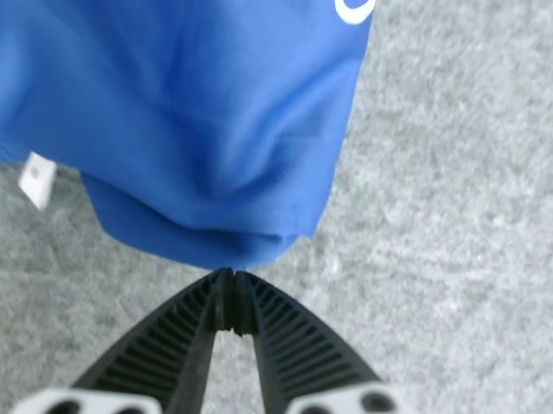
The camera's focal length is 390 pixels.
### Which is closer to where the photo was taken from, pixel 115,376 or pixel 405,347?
pixel 115,376

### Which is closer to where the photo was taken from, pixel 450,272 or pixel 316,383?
pixel 316,383

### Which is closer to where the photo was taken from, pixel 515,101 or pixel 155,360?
pixel 155,360

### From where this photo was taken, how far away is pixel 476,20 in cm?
approx. 17.1 cm

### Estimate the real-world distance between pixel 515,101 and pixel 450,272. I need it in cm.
approx. 7.9 cm

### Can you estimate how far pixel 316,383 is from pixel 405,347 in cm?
approx. 10.4 cm

